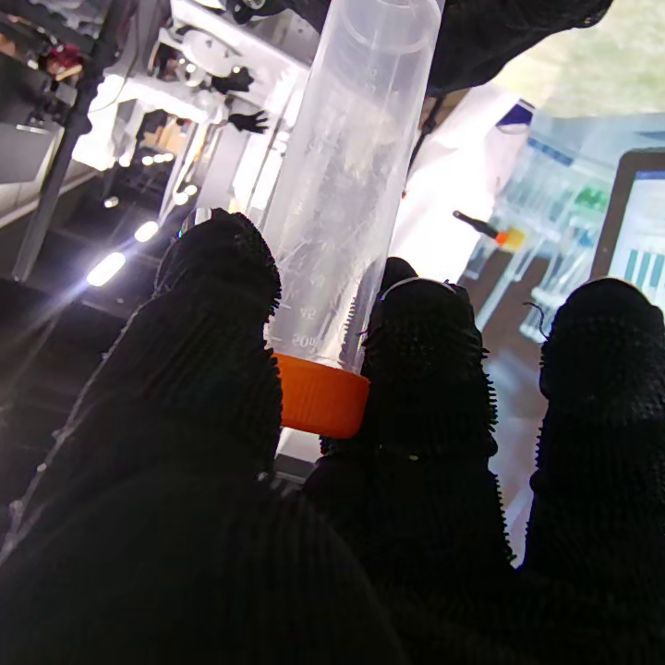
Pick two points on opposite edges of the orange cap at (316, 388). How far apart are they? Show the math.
True span ≈ 1.6 cm
Edge pixels: (306, 432), (323, 363)
Span in the image = sqrt((323 - 306)^2 + (432 - 363)^2) = 71 px
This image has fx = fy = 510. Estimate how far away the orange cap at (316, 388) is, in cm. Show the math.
Distance = focal length * true span / span in the image = 510 * 1.6 / 71 = 11.5 cm
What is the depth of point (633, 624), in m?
0.088
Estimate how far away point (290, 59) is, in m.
1.431
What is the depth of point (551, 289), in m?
0.894
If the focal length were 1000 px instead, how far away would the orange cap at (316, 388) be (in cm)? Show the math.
Distance = focal length * true span / span in the image = 1000 * 1.6 / 71 = 22.5 cm
